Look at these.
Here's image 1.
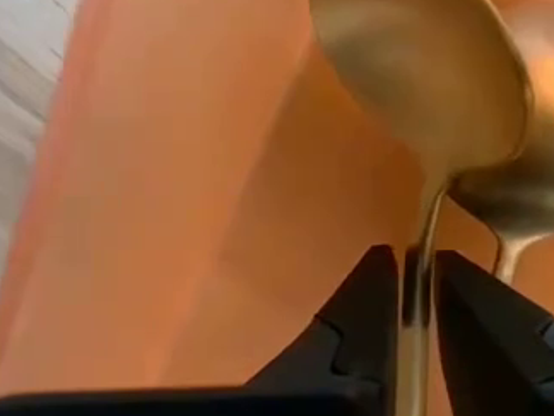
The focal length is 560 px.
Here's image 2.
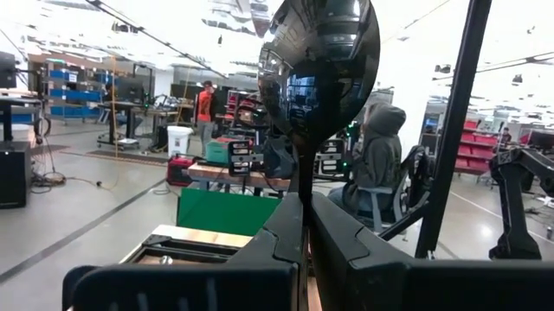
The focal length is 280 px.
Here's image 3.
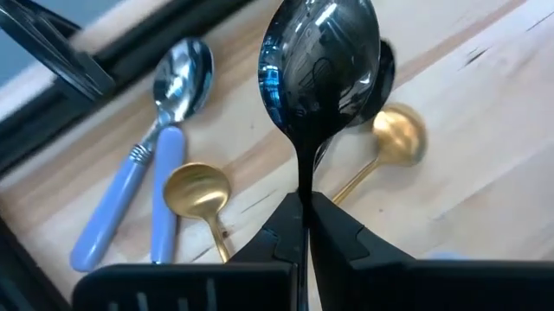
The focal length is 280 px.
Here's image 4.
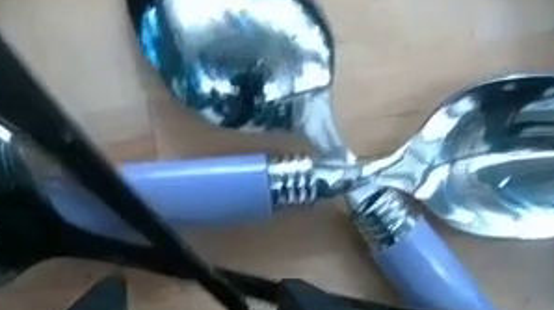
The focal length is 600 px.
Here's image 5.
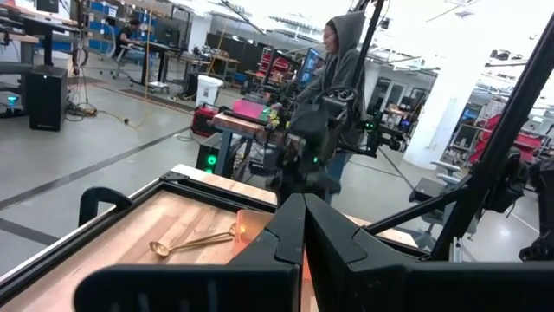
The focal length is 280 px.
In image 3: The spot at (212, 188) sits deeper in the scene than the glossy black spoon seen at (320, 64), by 3.4 inches.
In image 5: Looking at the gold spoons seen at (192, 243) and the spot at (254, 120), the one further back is the spot at (254, 120).
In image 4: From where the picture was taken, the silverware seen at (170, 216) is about 4.7 inches away.
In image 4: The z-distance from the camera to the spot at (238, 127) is 5.0 inches.
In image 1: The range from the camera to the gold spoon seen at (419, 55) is 3.4 inches.
